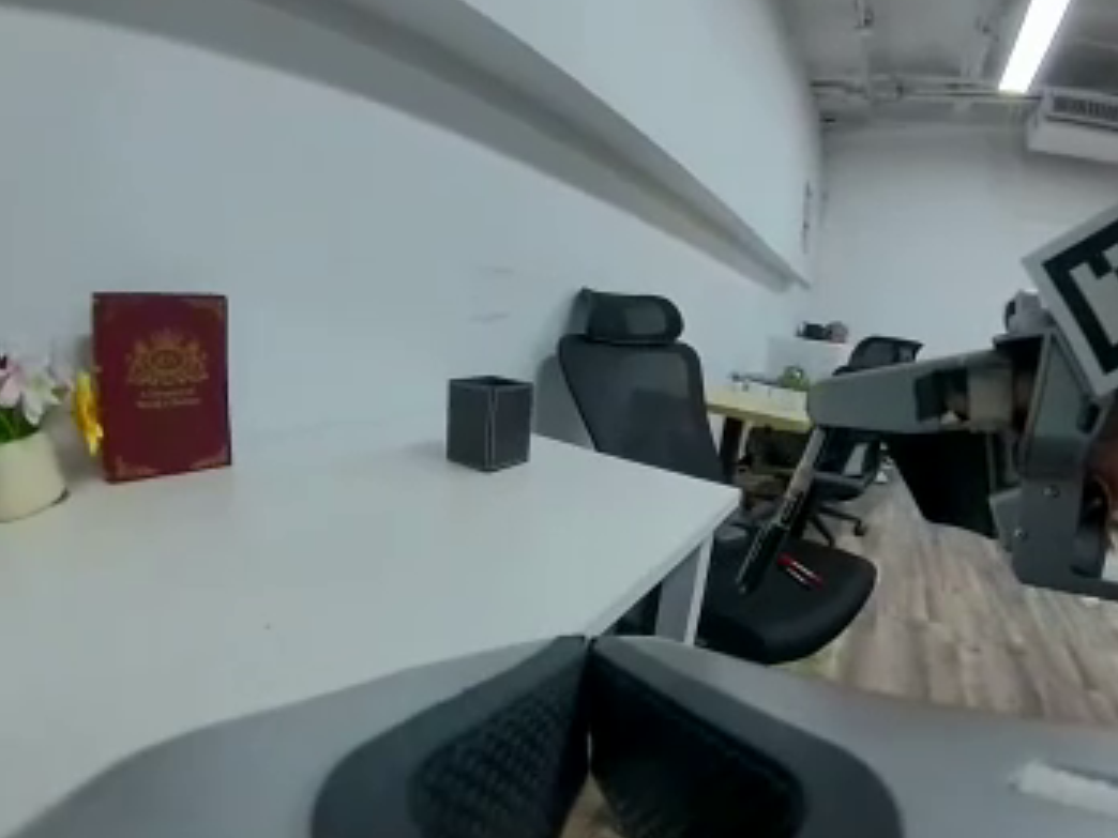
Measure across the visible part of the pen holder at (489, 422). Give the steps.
Physical span ≈ 11.6 cm
Edge pixels: (448, 423), (531, 423)
Apparent span = 531 - 448 = 83 px
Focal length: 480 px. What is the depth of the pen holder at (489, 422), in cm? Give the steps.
Depth = focal length · physical span / apparent span = 480 · 11.6 / 83 = 67.1 cm
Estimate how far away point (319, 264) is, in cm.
69.9
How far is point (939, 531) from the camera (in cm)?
237.2
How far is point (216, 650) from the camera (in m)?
0.241
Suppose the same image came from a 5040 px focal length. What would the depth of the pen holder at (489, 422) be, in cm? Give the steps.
Depth = focal length · physical span / apparent span = 5040 · 11.6 / 83 = 704.4 cm
